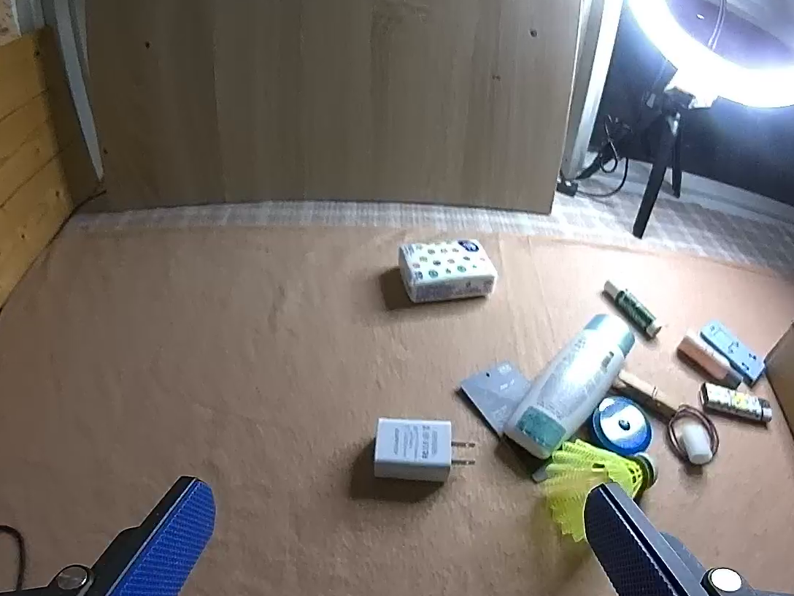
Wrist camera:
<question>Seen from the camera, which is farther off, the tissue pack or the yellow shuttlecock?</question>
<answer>The tissue pack.</answer>
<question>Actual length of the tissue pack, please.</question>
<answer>8.1 centimeters.</answer>
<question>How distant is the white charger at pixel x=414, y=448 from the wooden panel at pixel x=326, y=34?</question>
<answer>39.2 centimeters.</answer>
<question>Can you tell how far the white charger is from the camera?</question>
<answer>26.5 centimeters.</answer>
